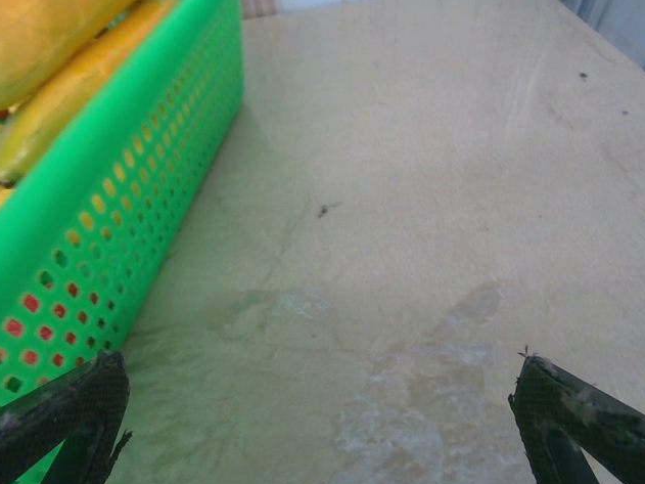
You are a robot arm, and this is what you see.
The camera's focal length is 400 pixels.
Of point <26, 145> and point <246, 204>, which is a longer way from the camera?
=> Point <246, 204>.
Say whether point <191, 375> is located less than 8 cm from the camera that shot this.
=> No.
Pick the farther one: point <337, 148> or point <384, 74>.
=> Point <384, 74>.
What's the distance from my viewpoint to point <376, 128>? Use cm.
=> 25.0 cm.
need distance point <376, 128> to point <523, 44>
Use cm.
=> 14.6 cm.
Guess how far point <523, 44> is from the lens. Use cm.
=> 29.7 cm.
